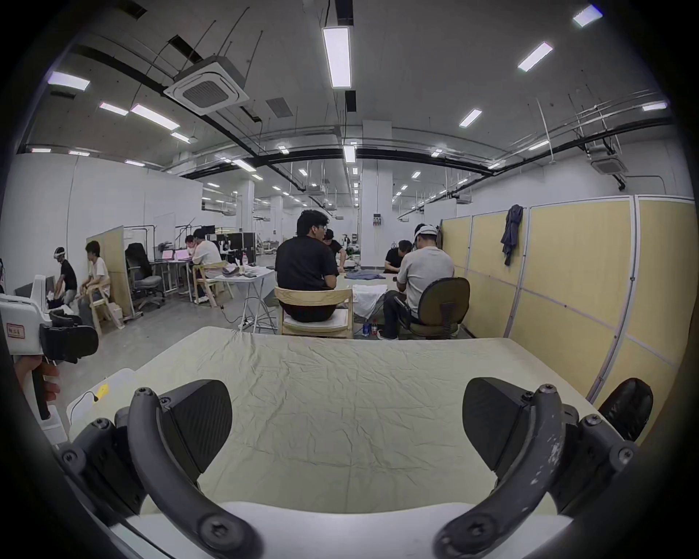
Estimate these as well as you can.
Q1. ok so the spot at (173, 308) and the spot at (312, 236), which one is further away from the camera in this shot
Tell me briefly.
A1. Probably the spot at (173, 308).

Q2. Measure how much further back the spot at (398, 198) is relative to the spot at (332, 385). Report lengths in m. Round it. Answer in a sentence.
A2. My estimate is 6.7 m.

Q3. Using depth, how far is the spot at (398, 198) from the spot at (476, 336)? Report lengths in m. Round it. Answer in a sentence.
A3. My estimate is 6.7 m.

Q4. Is the spot at (268, 177) less than 10 m out from the lens?
A4. Yes

Q5. What's the range from the camera to the spot at (476, 336)? Report lengths in m. Round it. Tell me briefly.
A5. About 1.9 m.

Q6. Camera-to-spot at (256, 147) range? Report lengths in m. Round it. Tell me briefly.
A6. Looks like 5.5 m.

Q7. Taking depth into account, what's the distance between the spot at (312, 236) and the spot at (256, 147)? Report lengths in m. Round it. Answer in a sentence.
A7. My estimate is 6.5 m.

